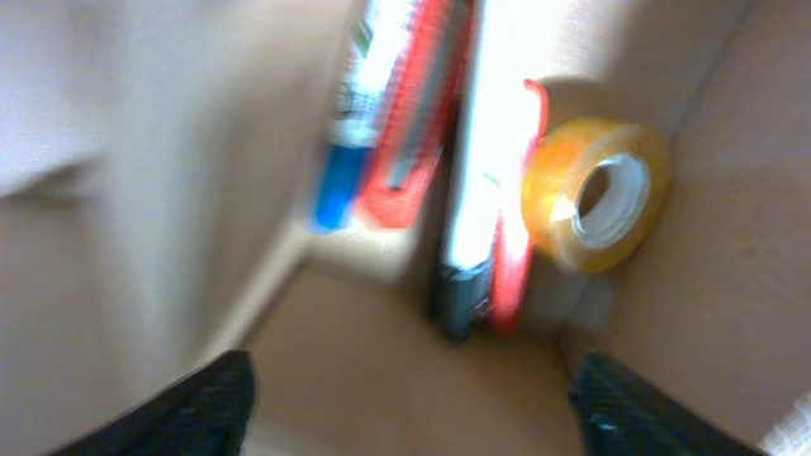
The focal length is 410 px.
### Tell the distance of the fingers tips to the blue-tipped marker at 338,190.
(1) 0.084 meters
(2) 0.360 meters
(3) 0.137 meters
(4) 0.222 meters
1

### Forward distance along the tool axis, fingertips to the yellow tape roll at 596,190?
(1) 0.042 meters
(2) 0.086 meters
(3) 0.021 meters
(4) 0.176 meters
2

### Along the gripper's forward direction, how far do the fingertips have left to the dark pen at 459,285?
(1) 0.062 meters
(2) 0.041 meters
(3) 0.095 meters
1

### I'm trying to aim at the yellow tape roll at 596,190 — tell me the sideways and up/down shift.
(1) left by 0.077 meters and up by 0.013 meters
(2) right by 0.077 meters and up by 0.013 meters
2

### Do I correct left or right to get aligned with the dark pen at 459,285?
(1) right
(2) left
1

